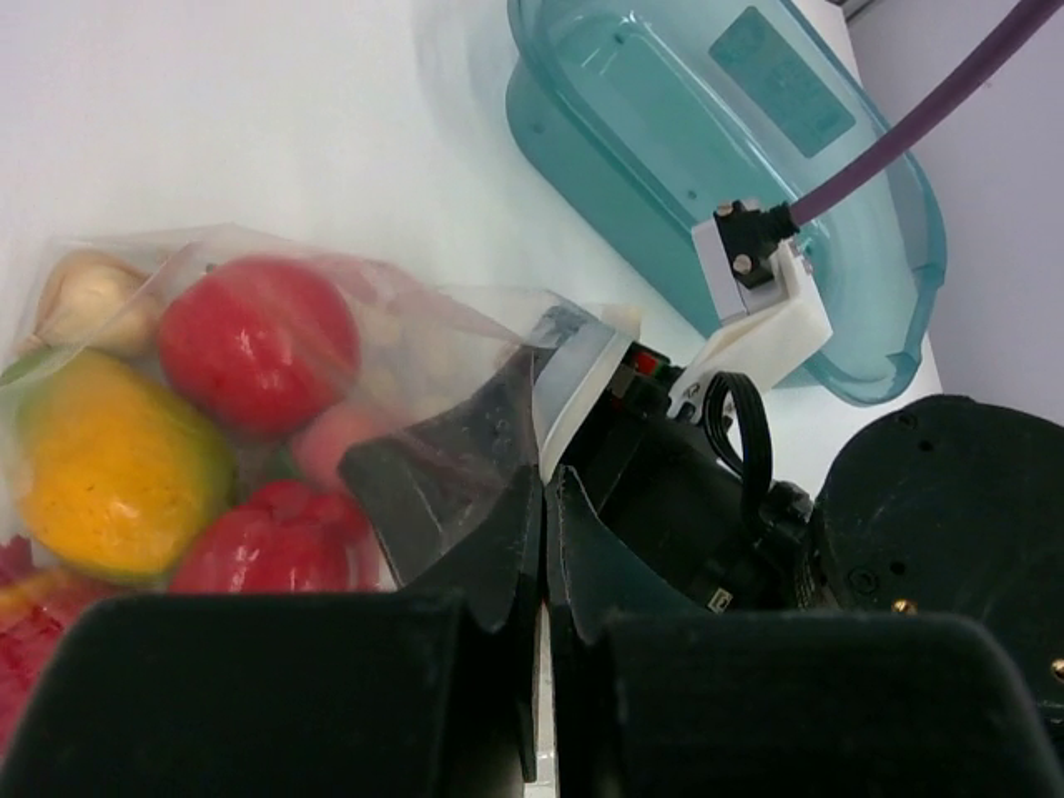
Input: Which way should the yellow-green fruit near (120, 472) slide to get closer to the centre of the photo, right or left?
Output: right
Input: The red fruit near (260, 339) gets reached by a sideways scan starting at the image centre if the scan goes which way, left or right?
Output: left
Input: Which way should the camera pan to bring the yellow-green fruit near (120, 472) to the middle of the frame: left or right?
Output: left
